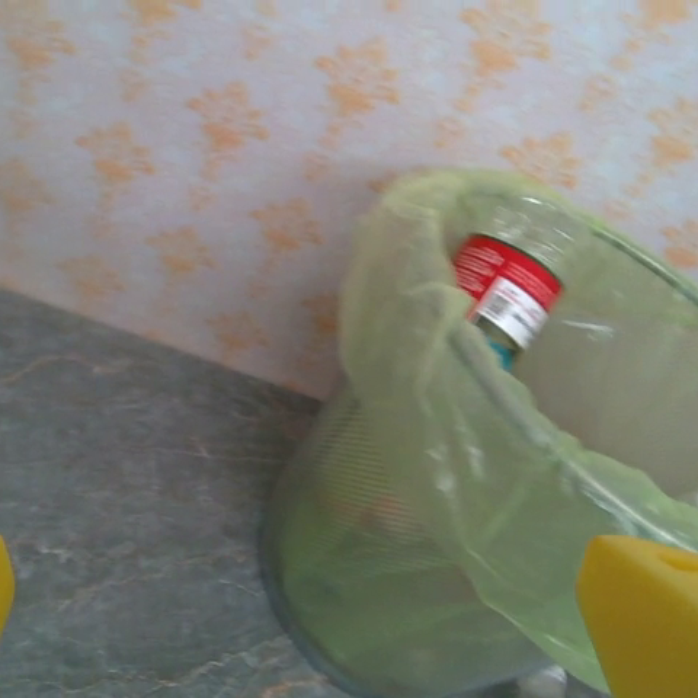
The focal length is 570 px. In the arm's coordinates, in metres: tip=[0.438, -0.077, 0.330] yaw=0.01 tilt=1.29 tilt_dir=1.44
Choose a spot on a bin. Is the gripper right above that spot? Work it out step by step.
Bin: pixel (436, 509)
Spot straight below the gripper: below the picture
Error right in the picture ≈ 0.099 m
Error up in the picture ≈ 0.077 m
Picture right, in the arm's axes = (cos(yaw), sin(yaw)) = (cos(0.01), sin(0.01)) = (1.000, 0.010)
Picture up, in the arm's axes = (-sin(yaw), cos(yaw)) = (-0.010, 1.000)
Move = error right × picture right + error up × picture up = 0.099 × (1.000, 0.010) + 0.077 × (-0.010, 1.000) = (0.098, 0.078) m
Target = tip + move = (0.438, -0.077) + (0.098, 0.078) = (0.536, 0.001) m
Length of the move = √(0.098² + 0.078²) = 0.125 m
Lined up (within 0.02 m)? 0.125 ≥ 0.02, so no
